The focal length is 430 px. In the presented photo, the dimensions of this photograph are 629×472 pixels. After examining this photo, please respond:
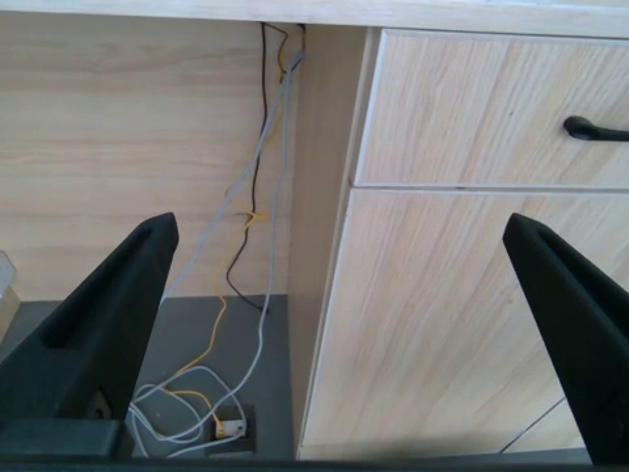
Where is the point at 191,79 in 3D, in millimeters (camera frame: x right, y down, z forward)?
(-211, -268, 746)

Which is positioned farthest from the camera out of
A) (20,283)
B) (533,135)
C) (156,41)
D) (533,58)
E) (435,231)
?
(20,283)

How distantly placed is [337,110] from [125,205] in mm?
712

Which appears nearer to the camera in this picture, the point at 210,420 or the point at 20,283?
the point at 210,420

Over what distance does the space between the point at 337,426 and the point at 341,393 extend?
12.2 cm

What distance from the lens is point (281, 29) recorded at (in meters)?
0.699

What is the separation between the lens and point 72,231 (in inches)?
39.31

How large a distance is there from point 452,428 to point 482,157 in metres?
0.623

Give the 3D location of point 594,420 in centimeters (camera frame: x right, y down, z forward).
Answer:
(5.8, 3.8, 8.8)

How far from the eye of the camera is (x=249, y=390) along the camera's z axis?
1.025 m

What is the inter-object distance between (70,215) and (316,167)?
0.710m

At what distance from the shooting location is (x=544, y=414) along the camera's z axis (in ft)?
2.533

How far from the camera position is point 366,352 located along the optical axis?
58.3 centimetres

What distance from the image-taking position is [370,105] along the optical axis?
1.022 feet

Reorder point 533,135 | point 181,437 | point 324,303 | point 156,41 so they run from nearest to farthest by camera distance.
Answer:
point 533,135 → point 324,303 → point 156,41 → point 181,437

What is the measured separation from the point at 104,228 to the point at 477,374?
0.843 meters

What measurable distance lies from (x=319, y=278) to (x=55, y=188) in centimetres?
68.7

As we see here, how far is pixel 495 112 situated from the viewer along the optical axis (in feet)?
1.061

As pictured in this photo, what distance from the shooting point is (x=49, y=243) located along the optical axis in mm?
1026

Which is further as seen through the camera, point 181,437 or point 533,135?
point 181,437

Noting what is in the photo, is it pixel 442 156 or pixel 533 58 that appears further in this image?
pixel 442 156

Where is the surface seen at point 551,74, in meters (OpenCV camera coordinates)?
(0.165, -0.113, 0.304)

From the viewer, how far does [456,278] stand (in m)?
0.477
